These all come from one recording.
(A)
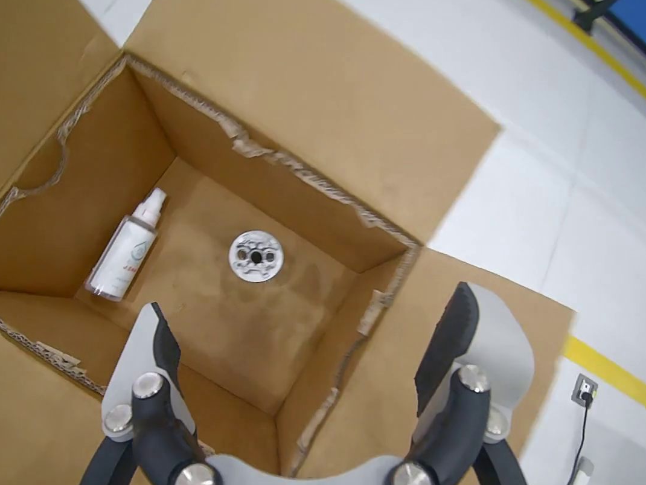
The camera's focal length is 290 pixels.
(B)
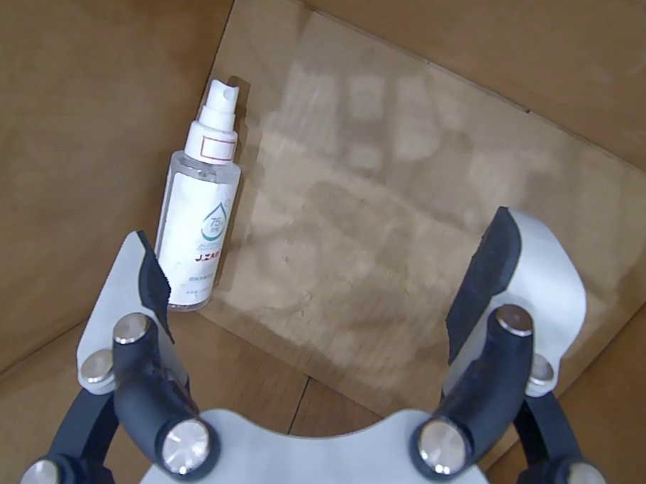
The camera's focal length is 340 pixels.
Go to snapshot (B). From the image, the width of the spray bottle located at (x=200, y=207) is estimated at 40mm.
